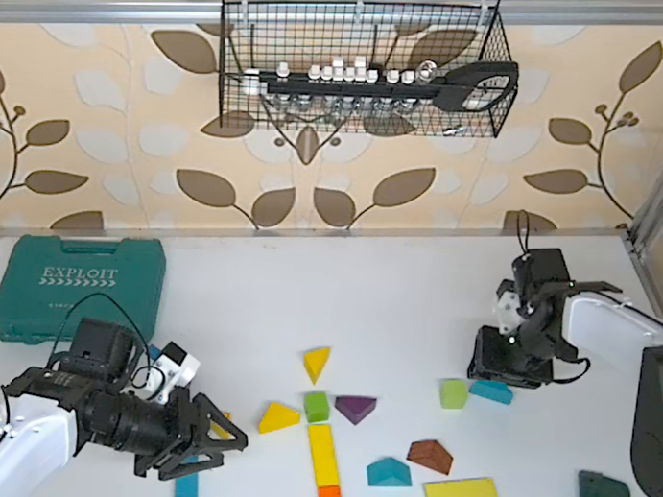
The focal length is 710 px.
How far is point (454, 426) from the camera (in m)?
1.018
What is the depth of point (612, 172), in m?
1.162
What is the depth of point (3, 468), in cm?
52.5
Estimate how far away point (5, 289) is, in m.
1.106
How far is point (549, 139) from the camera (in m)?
1.116
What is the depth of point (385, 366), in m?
1.042
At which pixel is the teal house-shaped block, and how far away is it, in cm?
(389, 473), 93.0 cm
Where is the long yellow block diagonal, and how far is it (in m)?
(321, 437), 0.989 m
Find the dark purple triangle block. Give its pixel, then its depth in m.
(357, 408), 0.988 m
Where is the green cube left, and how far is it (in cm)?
(318, 404), 100.6 cm
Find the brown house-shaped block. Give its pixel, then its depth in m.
(430, 453), 0.950 m
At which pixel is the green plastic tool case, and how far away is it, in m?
(45, 284), 1.096 m
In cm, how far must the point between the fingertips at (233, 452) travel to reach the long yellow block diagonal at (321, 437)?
21.5
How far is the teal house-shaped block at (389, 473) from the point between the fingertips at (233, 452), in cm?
24.0
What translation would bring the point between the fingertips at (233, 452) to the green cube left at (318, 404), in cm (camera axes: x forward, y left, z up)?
19.7, -11.3, 2.7
